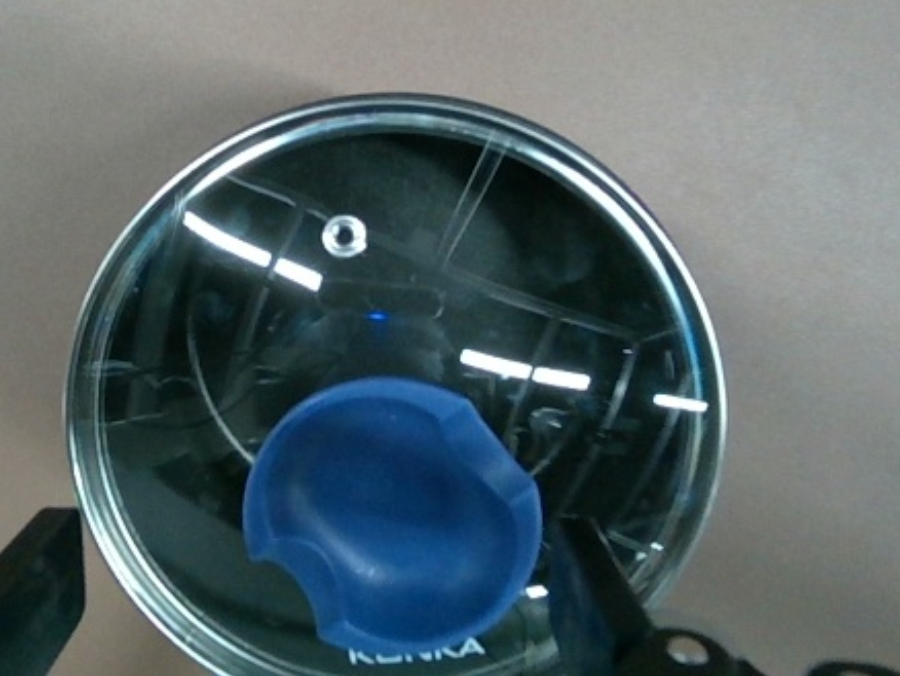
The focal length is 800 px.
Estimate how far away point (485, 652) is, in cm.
20.4
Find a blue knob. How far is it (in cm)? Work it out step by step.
Location: (391, 510)
Endpoints: (295, 407), (491, 627)
Size in the image = sqrt((491 - 295)^2 + (627 - 407)^2) = 295 px
True size ≈ 5.5 cm
Distance = focal length * true size / size in the image = 800 * 5.5 / 295 = 14.9 cm
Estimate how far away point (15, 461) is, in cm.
30.0
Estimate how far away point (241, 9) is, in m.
0.270
